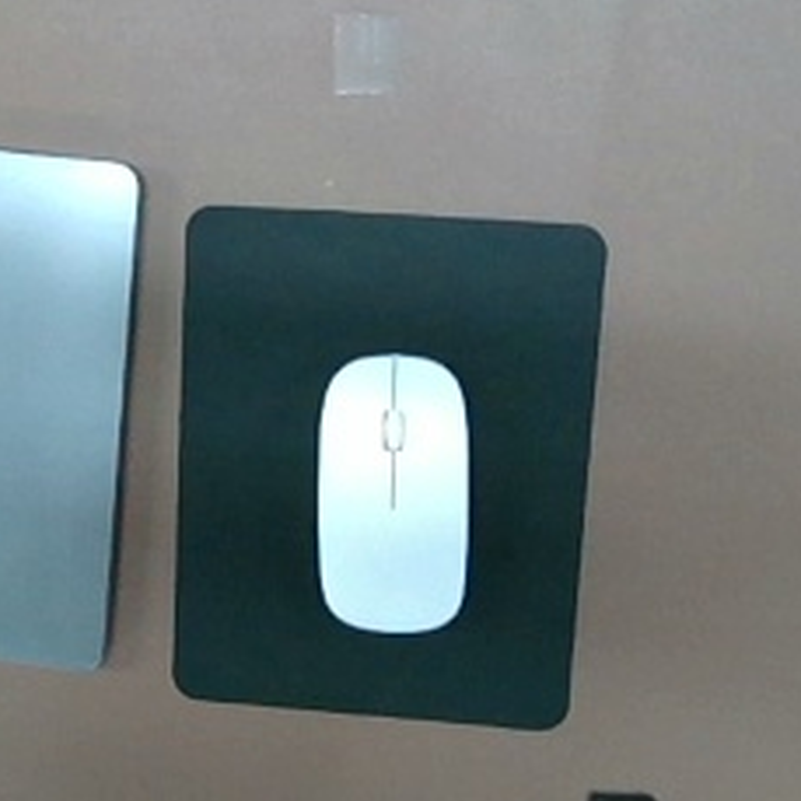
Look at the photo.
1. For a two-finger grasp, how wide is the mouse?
Around 6 cm
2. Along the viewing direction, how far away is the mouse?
Around 53 cm
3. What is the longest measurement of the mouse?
Around 11 cm
